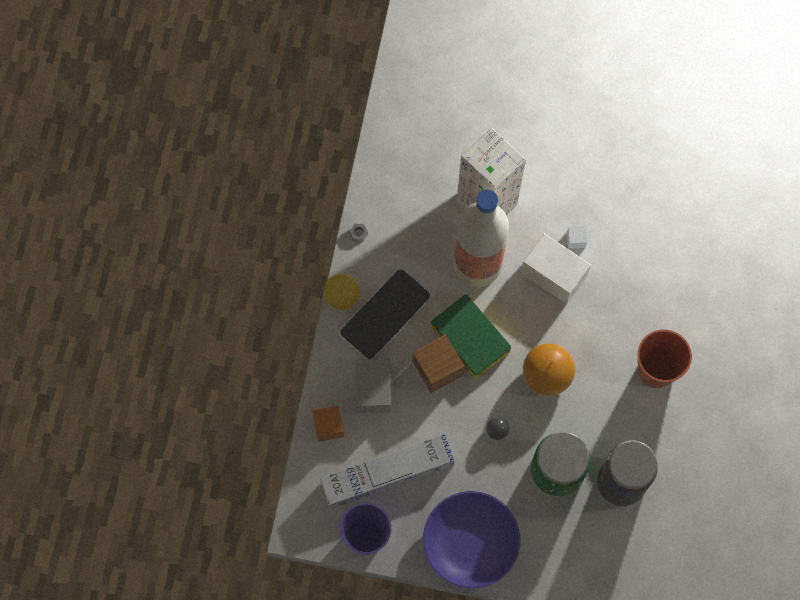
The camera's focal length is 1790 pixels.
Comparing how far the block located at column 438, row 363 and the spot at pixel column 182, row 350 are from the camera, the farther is the spot at pixel column 182, row 350.
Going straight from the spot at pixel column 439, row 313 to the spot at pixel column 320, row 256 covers 0.73 metres.
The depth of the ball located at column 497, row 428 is 2.72 metres.
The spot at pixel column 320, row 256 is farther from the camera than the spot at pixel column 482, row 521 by 0.79 metres.
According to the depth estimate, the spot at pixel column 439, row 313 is 2.81 metres from the camera.
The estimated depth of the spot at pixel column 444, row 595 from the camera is 3.32 metres.
